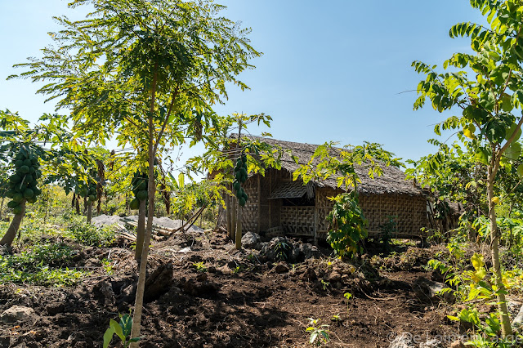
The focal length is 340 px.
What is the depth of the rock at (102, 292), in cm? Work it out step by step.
Edges: (104, 279), (105, 305)
Physical size ≈ 33.7 cm
Size in pixels = √((105 − 104)² + (305 − 279)²) = 26 px
Depth = focal length × physical size ÷ size in pixels = 340 × 33.7 ÷ 26 = 440.7 cm
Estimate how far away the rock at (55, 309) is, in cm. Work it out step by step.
Edges: (46, 311), (64, 305)
Physical size ≈ 22.0 cm
Size in pixels = √((64 − 46)² + (311 − 305)²) = 19 px
Depth = focal length × physical size ÷ size in pixels = 340 × 22.0 ÷ 19 = 393.7 cm
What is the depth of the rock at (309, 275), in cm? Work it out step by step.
Edges: (300, 276), (317, 276)
Physical size ≈ 31.3 cm
Size in pixels = 317 − 300 = 17 px
Depth = focal length × physical size ÷ size in pixels = 340 × 31.3 ÷ 17 = 626.0 cm
